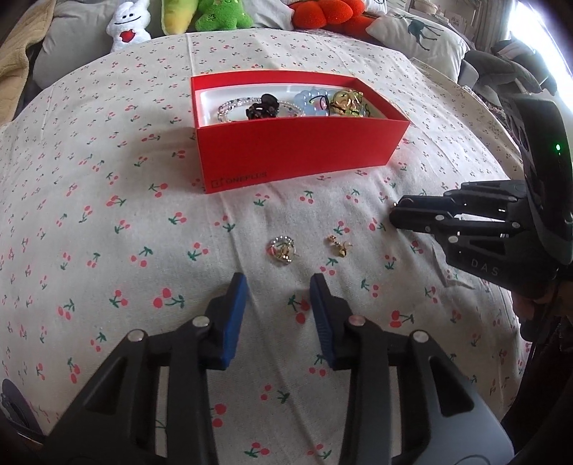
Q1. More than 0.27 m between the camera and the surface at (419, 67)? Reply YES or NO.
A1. YES

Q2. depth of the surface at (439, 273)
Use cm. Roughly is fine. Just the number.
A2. 13

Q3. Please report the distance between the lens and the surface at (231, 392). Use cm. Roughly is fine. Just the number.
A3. 9

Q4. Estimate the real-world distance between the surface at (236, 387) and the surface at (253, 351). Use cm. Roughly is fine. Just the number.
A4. 2

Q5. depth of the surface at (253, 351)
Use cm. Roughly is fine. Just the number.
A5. 10

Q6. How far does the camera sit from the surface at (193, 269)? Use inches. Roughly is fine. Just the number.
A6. 5

